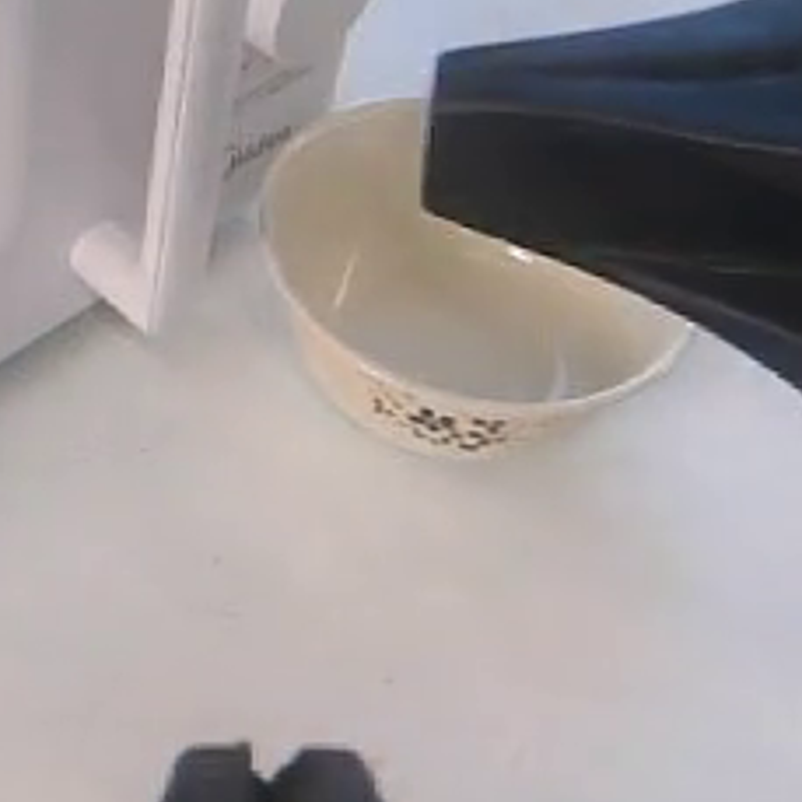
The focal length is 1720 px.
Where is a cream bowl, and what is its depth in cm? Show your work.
Pixel: (481, 320)
Edges: (275, 169), (574, 423)
Span in the image = sqrt((574 - 275)^2 + (423 - 169)^2) = 392 px
Physical span ≈ 11.2 cm
Depth = focal length * physical span / span in the image = 1720 * 11.2 / 392 = 49.1 cm
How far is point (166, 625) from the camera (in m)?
0.447
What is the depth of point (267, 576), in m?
0.462
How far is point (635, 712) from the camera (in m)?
0.448
